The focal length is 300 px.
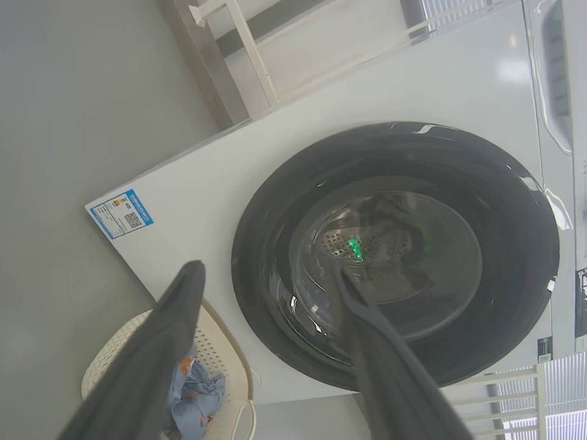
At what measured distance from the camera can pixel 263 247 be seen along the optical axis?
1.585 feet

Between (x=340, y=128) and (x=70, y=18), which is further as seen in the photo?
(x=70, y=18)

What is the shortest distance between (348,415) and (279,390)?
1.188 meters

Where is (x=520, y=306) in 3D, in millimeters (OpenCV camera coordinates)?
(341, 131, 460)

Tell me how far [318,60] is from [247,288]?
102.0 cm

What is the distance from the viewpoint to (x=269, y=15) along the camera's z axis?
114.7 cm

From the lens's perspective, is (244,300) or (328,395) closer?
(244,300)

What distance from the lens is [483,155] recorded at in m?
0.388

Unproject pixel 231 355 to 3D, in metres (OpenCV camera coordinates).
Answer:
(-0.132, 0.290, 0.619)

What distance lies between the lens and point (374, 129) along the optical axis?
39.4 centimetres

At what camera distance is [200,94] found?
3.801ft

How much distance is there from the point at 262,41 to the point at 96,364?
1203 mm

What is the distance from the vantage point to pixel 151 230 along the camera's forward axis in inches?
20.65

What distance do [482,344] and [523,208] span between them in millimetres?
241

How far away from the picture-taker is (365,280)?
545mm

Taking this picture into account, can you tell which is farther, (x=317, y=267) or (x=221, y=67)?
(x=221, y=67)

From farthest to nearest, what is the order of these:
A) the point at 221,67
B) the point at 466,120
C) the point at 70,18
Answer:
1. the point at 221,67
2. the point at 70,18
3. the point at 466,120

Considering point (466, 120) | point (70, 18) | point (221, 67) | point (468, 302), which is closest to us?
point (466, 120)

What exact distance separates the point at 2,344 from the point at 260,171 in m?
0.426

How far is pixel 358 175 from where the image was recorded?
16.88 inches

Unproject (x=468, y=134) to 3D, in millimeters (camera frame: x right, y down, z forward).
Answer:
(216, -106, 388)

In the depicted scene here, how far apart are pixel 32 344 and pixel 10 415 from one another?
9.1cm

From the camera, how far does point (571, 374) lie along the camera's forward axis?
1.934 m
